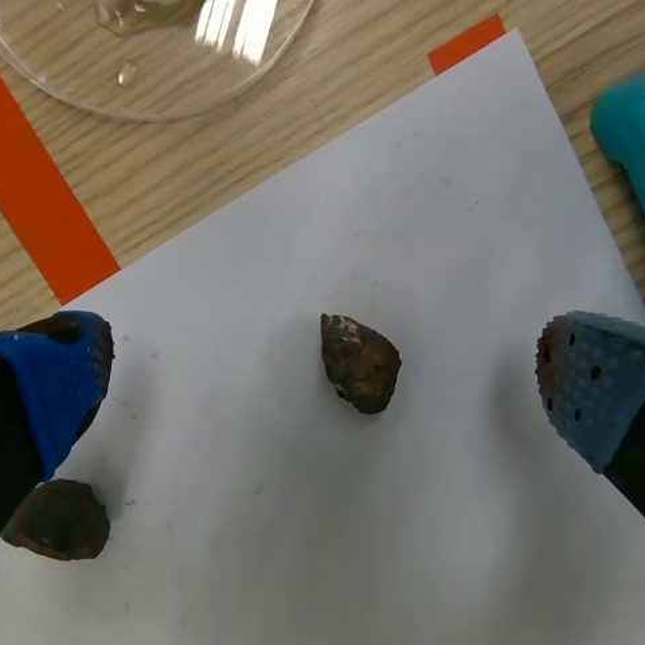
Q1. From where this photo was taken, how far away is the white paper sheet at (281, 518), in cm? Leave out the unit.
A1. 16

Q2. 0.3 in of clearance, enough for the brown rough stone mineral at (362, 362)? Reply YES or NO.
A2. NO.

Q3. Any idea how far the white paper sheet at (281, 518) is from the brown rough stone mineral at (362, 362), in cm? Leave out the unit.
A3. 6

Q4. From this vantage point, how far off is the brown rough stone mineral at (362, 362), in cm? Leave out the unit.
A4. 13

